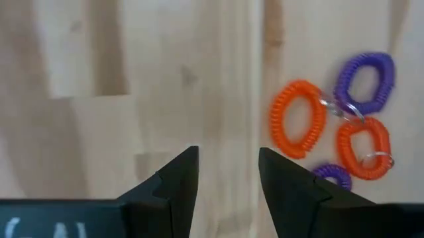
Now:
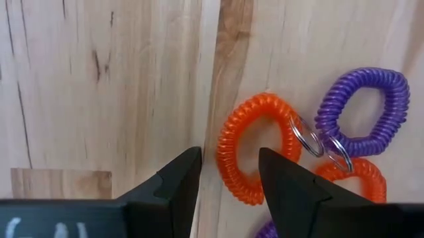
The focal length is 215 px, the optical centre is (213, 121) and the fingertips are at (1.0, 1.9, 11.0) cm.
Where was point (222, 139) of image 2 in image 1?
[271, 115]
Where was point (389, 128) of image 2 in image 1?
[384, 93]
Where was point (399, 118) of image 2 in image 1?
[390, 83]
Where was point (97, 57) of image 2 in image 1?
[185, 69]
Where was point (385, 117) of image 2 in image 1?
[380, 86]
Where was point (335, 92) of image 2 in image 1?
[345, 73]
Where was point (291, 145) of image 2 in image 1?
[318, 113]
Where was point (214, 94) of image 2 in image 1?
[263, 85]
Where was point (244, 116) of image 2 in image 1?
[285, 97]
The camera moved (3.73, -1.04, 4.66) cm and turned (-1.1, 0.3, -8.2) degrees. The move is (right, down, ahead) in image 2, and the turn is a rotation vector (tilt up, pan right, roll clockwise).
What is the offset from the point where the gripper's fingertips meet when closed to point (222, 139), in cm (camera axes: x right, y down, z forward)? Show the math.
Match in image 1: (271, 115)
Lens distortion: small
Corrected for the turn = (271, 115) rotated by (1.1, -0.3, 8.2) degrees = (270, 119)
Parallax in x = 270 - 222 = 48 px
Pixels from centre = 270 - 213 = 57 px
Depth = (focal length × move right - pixels from centre × move ahead) / parallax = (215 × 3.73 - 57 × 4.66) / 48 = (801.95 - 265.62) / 48 = 536.33 / 48 = 11.2 cm
Right of the camera = (x - centre x) × depth / focal length = (222 - 213) × 11.2 / 215 = 0.5 cm
Down from the camera = (y - centre y) × depth / focal length = (139 - 121) × 11.2 / 215 = 0.9 cm
Offset = (right, down, depth) - fingertips = (0.5, 0.9, 11.2) - (1.0, 1.9, 11.0) = (-0.5, -1.0, 0.2) cm
Is that point where the fingertips would close? maybe
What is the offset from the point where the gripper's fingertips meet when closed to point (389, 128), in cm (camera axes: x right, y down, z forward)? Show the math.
Match in image 1: (384, 93)
Lens distortion: small, but there's too little parallax to triangulate reliably
Depth by eye ≈ 11.4 cm
Right of the camera = (x - centre x) × depth / focal length = (389 - 213) × 11.4 / 215 = 9.3 cm
Down from the camera = (y - centre y) × depth / focal length = (128 - 121) × 11.4 / 215 = 0.4 cm
Offset = (right, down, depth) - fingertips = (9.3, 0.4, 11.4) - (1.0, 1.9, 11.0) = (8.3, -1.5, 0.4) cm
Is that point where the fingertips would close? no
